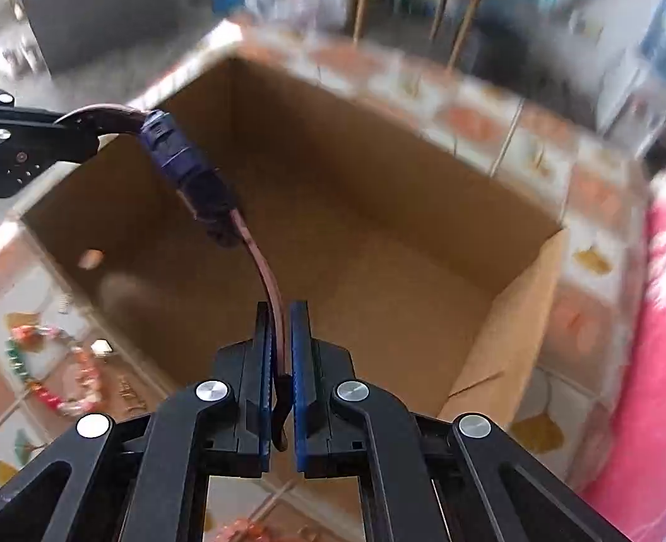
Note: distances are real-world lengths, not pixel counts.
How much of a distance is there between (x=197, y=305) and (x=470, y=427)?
0.779 feet

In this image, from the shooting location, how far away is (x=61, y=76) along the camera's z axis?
1.067 metres

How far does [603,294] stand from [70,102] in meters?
1.460

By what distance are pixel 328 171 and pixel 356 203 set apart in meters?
0.035

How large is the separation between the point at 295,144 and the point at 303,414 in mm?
259

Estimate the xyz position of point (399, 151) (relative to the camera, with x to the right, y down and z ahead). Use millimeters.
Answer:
(48, -83, 266)

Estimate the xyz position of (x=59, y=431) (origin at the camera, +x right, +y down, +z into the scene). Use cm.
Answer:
(-19.7, 12.7, 22.3)

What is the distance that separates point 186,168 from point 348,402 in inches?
3.84

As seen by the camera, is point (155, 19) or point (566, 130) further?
point (155, 19)

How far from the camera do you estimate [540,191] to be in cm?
38.5

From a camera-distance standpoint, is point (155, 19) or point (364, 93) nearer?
point (364, 93)

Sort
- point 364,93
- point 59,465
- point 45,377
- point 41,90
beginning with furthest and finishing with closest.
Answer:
1. point 41,90
2. point 364,93
3. point 45,377
4. point 59,465

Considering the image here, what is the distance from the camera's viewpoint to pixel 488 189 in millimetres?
256

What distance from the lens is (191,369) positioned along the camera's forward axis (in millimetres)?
258

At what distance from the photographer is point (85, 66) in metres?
1.092

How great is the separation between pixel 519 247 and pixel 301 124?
19.0 centimetres

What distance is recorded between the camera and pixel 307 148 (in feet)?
0.987

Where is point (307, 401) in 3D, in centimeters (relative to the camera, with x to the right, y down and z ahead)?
(-0.5, 3.0, 8.7)

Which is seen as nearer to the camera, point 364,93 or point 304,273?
point 304,273

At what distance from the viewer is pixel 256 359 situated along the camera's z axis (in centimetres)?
9.9

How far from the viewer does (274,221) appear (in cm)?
31.4

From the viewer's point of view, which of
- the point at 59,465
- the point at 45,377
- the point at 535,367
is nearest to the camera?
the point at 59,465

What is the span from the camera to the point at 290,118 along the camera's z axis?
0.935 ft
